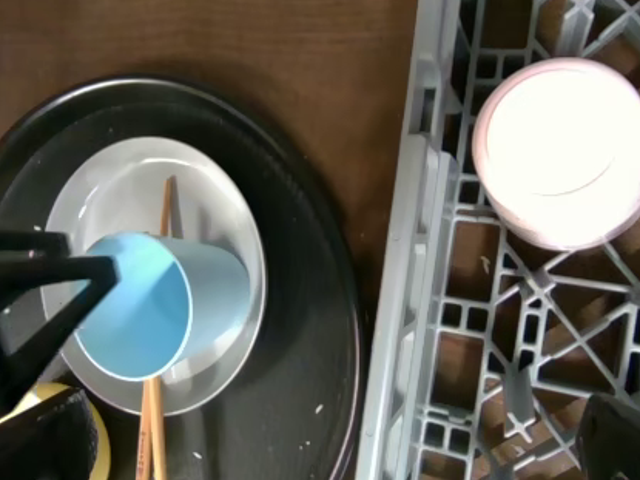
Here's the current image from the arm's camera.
Looking through the camera, the dishwasher rack at [457, 314] is about eleven inches away.
Measured from the camera, the pink cup at [565, 150] is seven inches away.
Pixel [398, 429] appears at a camera distance of nine inches.
As far as I can tell, pixel [481, 398] is eleven inches from the camera.
Pixel [367, 70] appears at a camera distance of twelve inches.
Measured point to point, the dishwasher rack at [457, 314] and pixel [10, 57] are sixteen inches apart.
The z-distance from the camera to pixel [286, 110] is thirteen inches.
